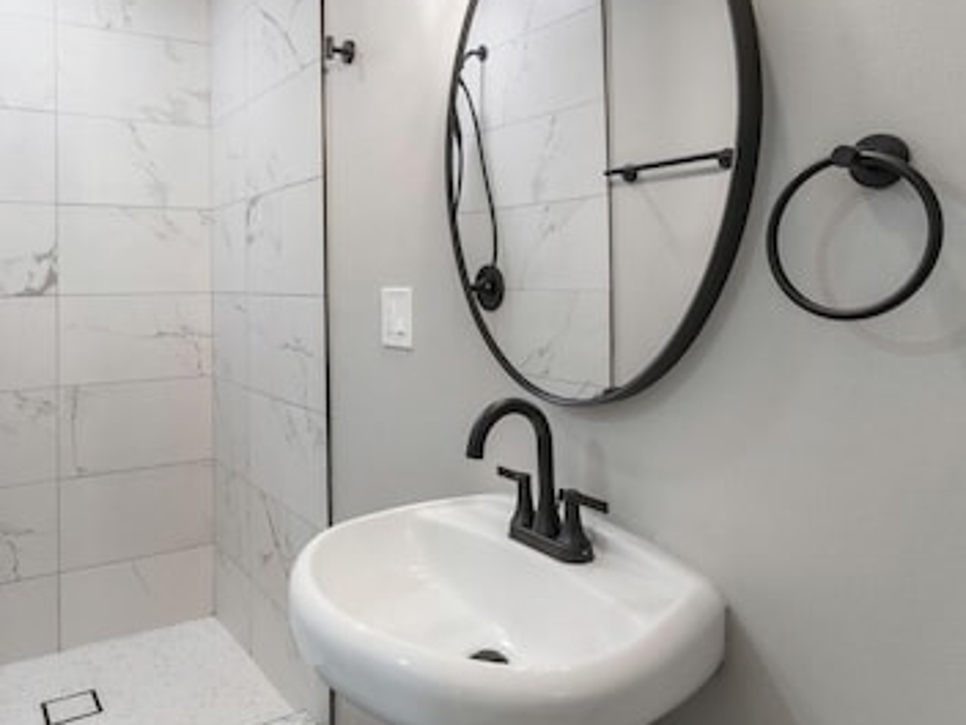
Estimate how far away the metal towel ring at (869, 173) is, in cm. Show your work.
Edge pixels: (865, 136), (865, 321)
True span ≈ 18.8 cm
Span in pixels = 321 - 136 = 185 px
Focal length ≈ 740 px
Distance = focal length · true span / span in pixels = 740 · 18.8 / 185 = 75.2 cm
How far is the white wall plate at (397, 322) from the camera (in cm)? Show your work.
Edge pixels: (396, 286), (397, 349)
True span ≈ 14.0 cm
Span in pixels = √((397 - 396)² + (349 - 286)²) = 63 px
Distance = focal length · true span / span in pixels = 740 · 14.0 / 63 = 164.4 cm
